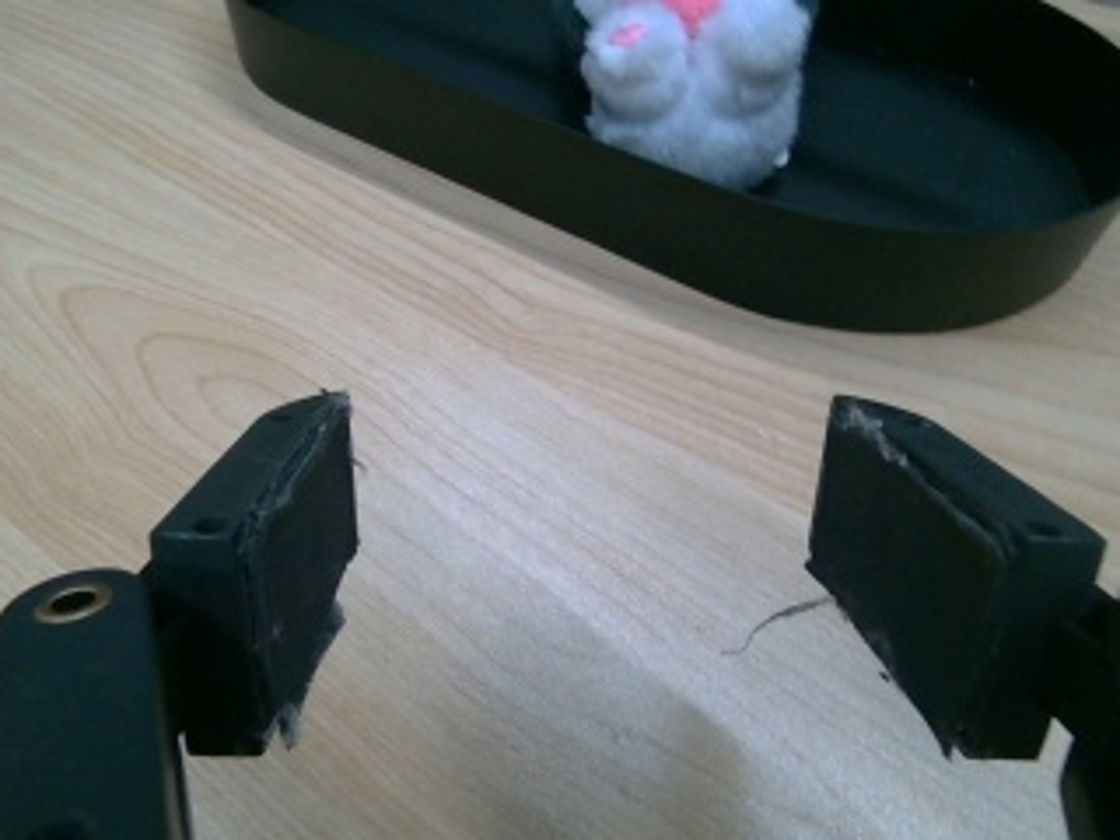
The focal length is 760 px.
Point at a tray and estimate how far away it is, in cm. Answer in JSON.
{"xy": [981, 145], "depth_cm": 23.4}
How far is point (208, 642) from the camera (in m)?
0.068
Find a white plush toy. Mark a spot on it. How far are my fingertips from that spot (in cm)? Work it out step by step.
Where the fingertips would meet: at (583, 463), depth ≈ 11.2 cm
White plush toy: at (691, 61), depth ≈ 18.0 cm
Ahead = object depth − fingertip depth = 18.0 − 11.2 = 6.8 cm
Right of the fingertips ≈ 3.1 cm
Down from the fingertips ≈ -9.2 cm
Total distance = √(ahead² + right² + down²) = √(6.8² + 3.1² + (-9.2)²) = 11.9 cm
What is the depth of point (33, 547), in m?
0.141
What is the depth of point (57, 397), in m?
0.165
